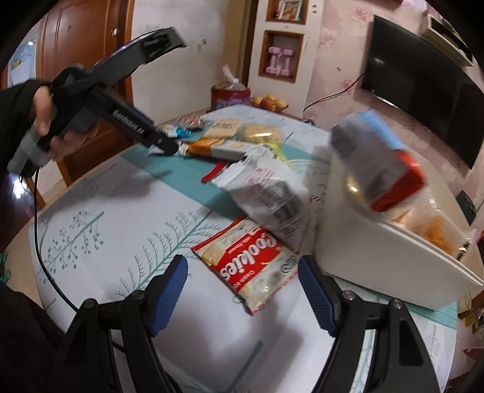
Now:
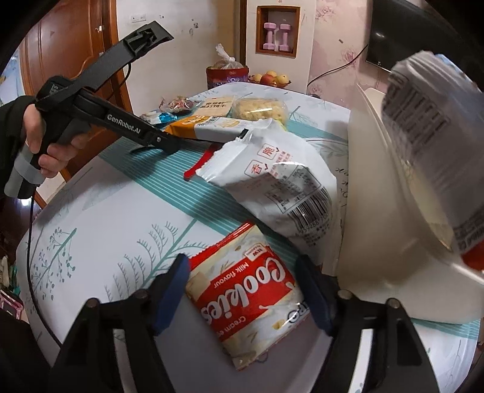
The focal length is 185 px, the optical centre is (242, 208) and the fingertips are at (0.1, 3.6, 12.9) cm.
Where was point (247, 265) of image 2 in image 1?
[250, 238]
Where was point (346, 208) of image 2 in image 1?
[322, 211]
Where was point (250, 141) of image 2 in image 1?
[248, 164]
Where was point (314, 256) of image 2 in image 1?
[292, 243]
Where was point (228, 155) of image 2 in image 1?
[233, 172]
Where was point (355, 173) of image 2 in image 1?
[330, 187]
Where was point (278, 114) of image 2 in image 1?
[276, 138]
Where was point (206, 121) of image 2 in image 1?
[219, 143]
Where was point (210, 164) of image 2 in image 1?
[221, 177]
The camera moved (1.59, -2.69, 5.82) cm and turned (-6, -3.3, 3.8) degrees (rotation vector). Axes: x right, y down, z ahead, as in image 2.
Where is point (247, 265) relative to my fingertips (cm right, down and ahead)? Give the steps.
Match in image 1: (250, 238)
Lens distortion: small
Corrected for the turn = (250, 238) rotated by (6, 3.3, -3.8) degrees = (262, 218)
Shift in y = 218 - 265 = -47 px
Pixels from centre = 218 - 208 = 10 px
Depth = (focal length × move down - pixels from centre × move ahead) / shift = (185 × (-2.69) - 10 × 5.82) / (-47) = (-497.65 - 58.2) / (-47) = -555.85 / (-47) = 11.8 cm
Right of the camera ≈ 0.3 cm
Down from the camera ≈ 3.8 cm
Offset = (right, down, depth) - fingertips = (0.3, 3.8, 11.8) - (0.1, 3.6, 12.9) = (0.2, 0.2, -1.1) cm
Between the fingers? yes
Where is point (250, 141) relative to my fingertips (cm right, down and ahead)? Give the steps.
Match in image 1: (248, 164)
Lens distortion: small
Corrected for the turn = (248, 164) rotated by (6, 3.3, -3.8) degrees = (255, 142)
Shift in x = 255 - 250 = 5 px, too small to triangulate
Depth by eye ≈ 11.5 cm
Right of the camera = (x - centre x) × depth / focal length = (250 - 242) × 11.5 / 185 = 0.5 cm
Down from the camera = (y - centre y) × depth / focal length = (141 - 208) × 11.5 / 185 = -4.2 cm
Offset = (right, down, depth) - fingertips = (0.5, -4.2, 11.5) - (0.1, 3.6, 12.9) = (0.4, -7.8, -1.4) cm
Between the fingers? no
